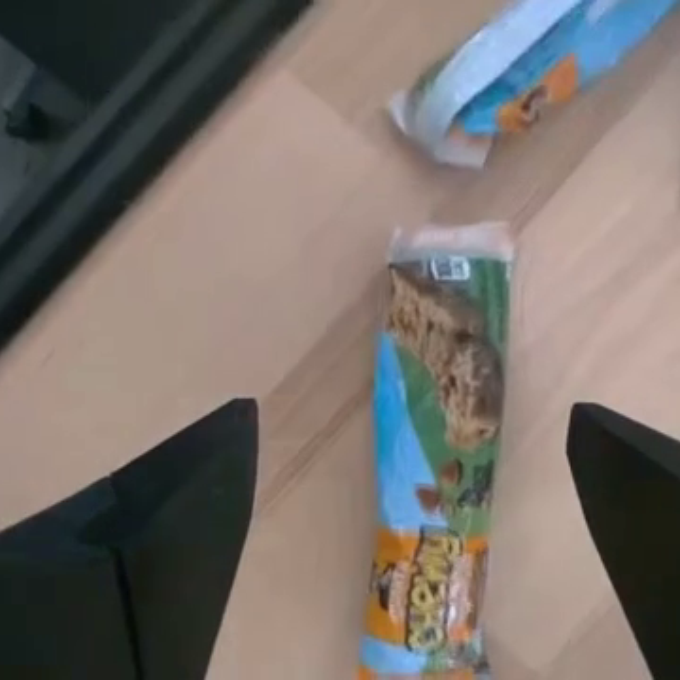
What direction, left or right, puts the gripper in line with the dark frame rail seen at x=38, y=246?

Left

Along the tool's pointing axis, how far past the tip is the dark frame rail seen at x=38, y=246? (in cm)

About 9.2 centimeters

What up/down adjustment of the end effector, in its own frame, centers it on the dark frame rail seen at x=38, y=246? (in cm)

Up by 1.6 centimeters

